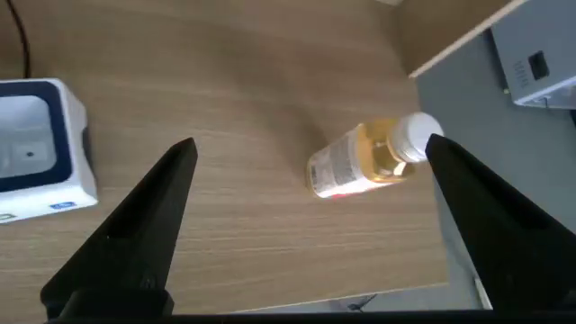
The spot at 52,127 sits 0.23 metres from the camera.
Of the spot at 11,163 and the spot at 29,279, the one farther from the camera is the spot at 29,279.
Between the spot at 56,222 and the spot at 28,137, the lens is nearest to the spot at 28,137.
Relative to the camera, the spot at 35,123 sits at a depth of 0.22 metres.
